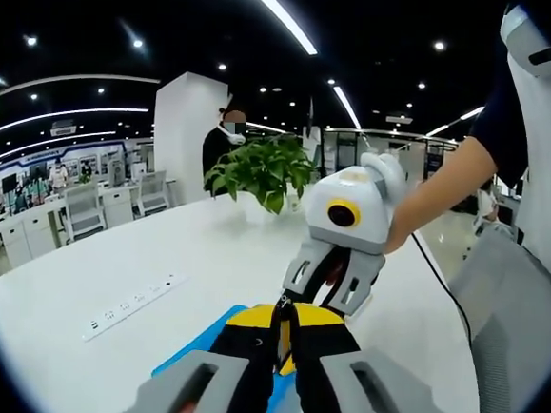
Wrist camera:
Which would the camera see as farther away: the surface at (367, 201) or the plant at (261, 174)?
The plant at (261, 174), I'd say.

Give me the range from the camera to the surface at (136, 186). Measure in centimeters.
Somewhere near 217.9 centimeters.

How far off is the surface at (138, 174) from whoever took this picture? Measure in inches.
The depth is 102.5 inches.

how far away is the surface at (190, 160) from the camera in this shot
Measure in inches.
I'd estimate 114.3 inches.

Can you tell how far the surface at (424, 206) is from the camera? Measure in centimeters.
19.4 centimeters, roughly.

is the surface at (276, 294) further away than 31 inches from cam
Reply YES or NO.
NO

